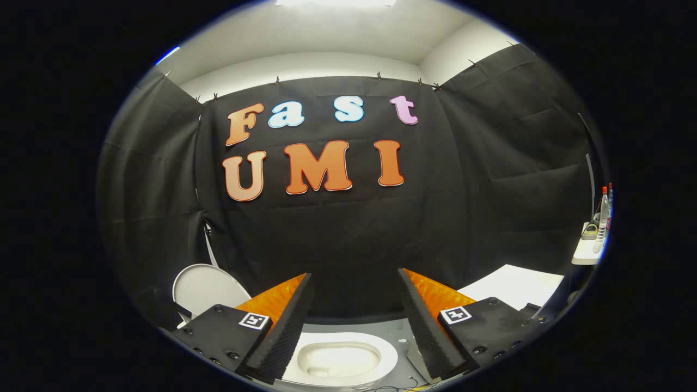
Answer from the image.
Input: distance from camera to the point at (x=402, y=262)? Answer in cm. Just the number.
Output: 105.4
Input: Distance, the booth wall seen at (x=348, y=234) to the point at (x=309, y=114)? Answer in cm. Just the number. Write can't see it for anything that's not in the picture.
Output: 91.3
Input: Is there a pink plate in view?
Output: No.
